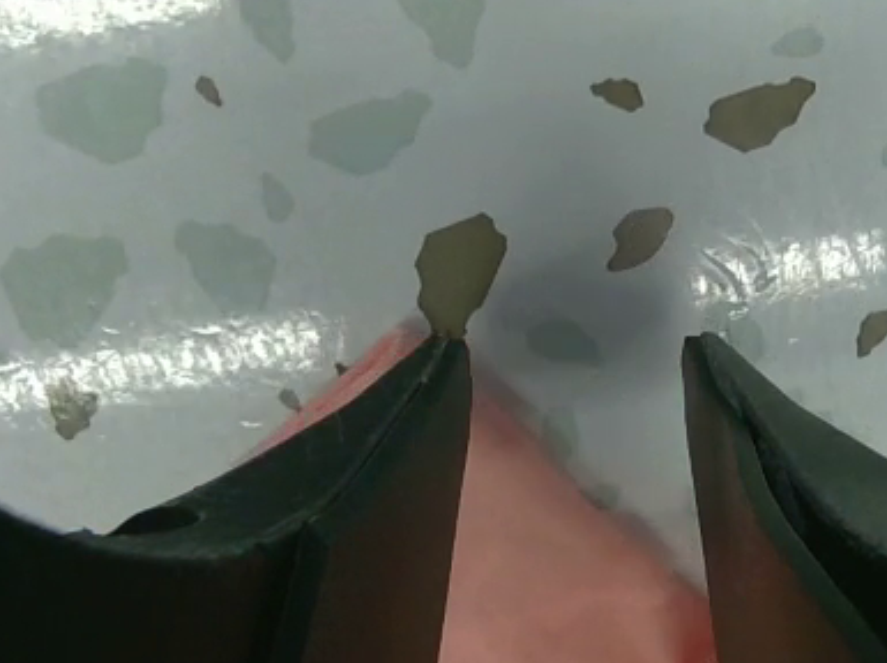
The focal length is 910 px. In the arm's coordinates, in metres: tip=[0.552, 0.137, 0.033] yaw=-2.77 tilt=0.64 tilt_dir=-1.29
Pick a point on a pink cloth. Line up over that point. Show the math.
Pink cloth: pixel (574, 652)
Spot straight below the gripper: (567, 323)
Offset right in the picture: about 0.002 m
Offset up in the picture: about -0.074 m
Picture right, in the arm's axes = (cos(yaw), sin(yaw)) = (cos(-2.77), sin(-2.77)) = (-0.932, -0.363)
Picture up, in the arm's axes = (-sin(yaw), cos(yaw)) = (0.363, -0.932)
Move = offset right * picture right + offset up * picture up = 0.002 * (-0.932, -0.363) + (-0.074) * (0.363, -0.932) = (-0.029, 0.068) m
Goal = tip + move = (0.552, 0.137) + (-0.029, 0.068) = (0.523, 0.205) m
Distance to move = sqrt((-0.029)^2 + 0.068^2) = 0.074 m
Lined up before the move (within 0.02 m)? 0.074 >= 0.02, so no
